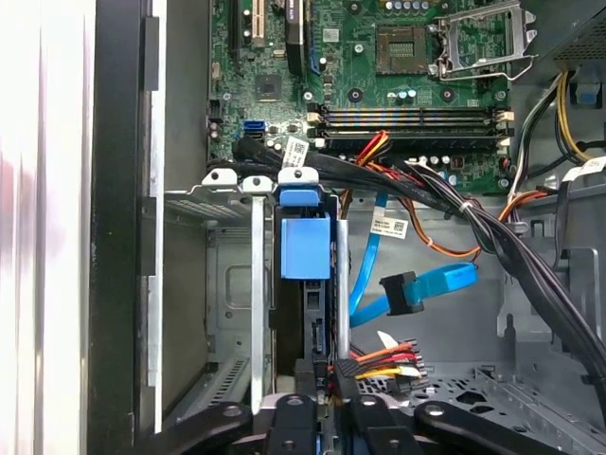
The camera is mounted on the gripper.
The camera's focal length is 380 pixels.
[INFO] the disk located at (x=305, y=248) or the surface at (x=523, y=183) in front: The disk located at (x=305, y=248)
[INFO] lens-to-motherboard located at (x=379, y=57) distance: 12.0 inches
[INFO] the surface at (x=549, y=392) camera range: 10.2 inches
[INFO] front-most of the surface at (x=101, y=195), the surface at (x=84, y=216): The surface at (x=101, y=195)
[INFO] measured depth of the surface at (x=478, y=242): 9.4 inches
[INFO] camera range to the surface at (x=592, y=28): 9.3 inches
